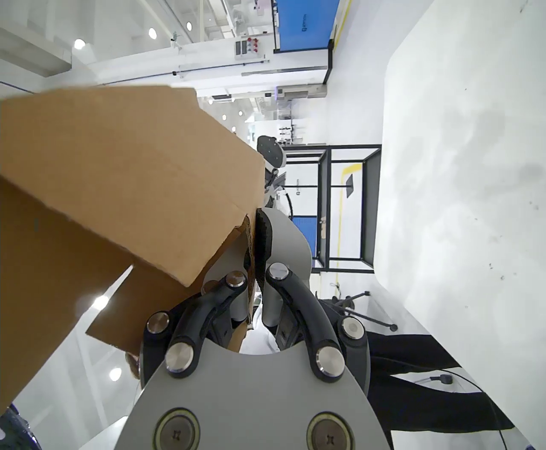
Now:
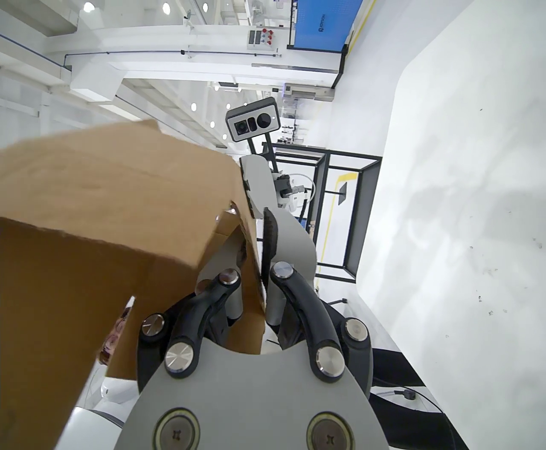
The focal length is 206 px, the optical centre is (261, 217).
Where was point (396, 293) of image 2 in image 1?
[414, 275]
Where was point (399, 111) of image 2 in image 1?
[392, 100]
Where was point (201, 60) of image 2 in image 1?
[192, 78]
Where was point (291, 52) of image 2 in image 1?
[278, 56]
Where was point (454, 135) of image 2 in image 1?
[446, 117]
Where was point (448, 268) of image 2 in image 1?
[459, 243]
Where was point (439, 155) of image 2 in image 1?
[435, 137]
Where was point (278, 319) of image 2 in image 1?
on the gripper
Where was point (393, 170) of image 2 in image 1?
[394, 156]
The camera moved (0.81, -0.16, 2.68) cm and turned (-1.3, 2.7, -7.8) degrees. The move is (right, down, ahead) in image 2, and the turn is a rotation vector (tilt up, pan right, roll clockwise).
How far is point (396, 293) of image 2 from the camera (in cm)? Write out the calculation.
In image 1: (414, 275)
Lens distortion: too large to triangulate
Depth ~ 40.5 cm
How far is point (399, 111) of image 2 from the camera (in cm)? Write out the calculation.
In image 1: (392, 100)
Lens distortion: too large to triangulate
Depth ~ 48.7 cm
